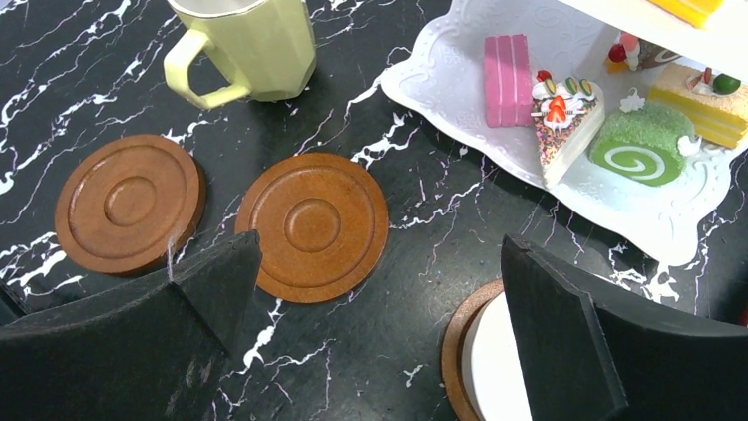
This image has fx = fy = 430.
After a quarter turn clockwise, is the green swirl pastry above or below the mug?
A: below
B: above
A: below
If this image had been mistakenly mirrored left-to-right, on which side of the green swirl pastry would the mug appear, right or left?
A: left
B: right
B: right
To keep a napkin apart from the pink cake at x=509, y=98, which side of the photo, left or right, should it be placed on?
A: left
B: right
A: left
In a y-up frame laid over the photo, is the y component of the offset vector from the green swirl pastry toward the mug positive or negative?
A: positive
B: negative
A: positive
